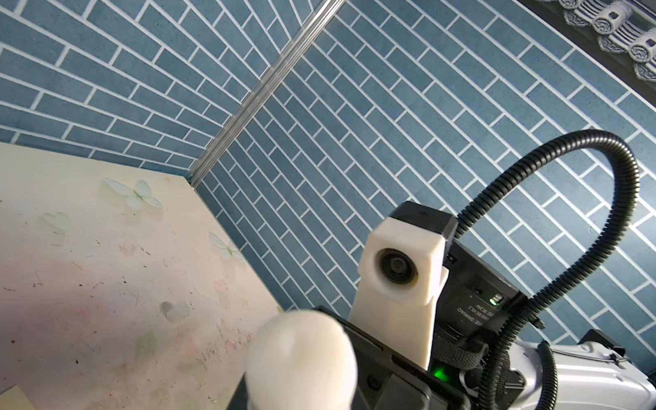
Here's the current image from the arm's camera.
depth order the spot at (156, 110) vs the spot at (105, 323) - farther	The spot at (156, 110)
more remote of the spot at (386, 95) and the spot at (177, 348)	The spot at (386, 95)
camera range gap the spot at (227, 237) over the spot at (120, 73)	252 mm
lens-to-spot at (96, 234) distance	391 mm
the spot at (105, 323)–the spot at (156, 110) distance	421 mm
3D distance between the spot at (386, 95) and the spot at (227, 237)	527 mm
distance the spot at (177, 348) to the spot at (96, 234)	213 mm
